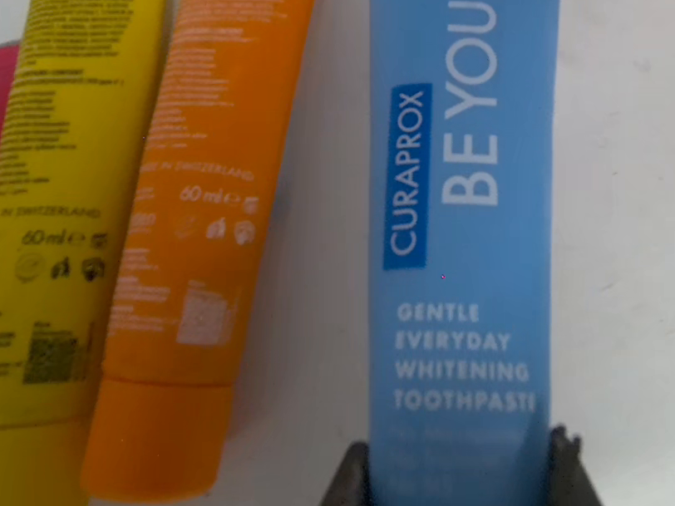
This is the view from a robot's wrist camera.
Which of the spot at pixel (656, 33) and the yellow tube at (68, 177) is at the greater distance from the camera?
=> The yellow tube at (68, 177)
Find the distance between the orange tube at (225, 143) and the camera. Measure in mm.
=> About 148 mm
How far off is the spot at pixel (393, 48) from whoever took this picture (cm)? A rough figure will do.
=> About 10 cm
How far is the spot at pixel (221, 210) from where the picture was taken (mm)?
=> About 146 mm
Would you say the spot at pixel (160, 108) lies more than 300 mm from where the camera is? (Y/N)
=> N
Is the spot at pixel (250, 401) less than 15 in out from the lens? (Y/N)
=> Y
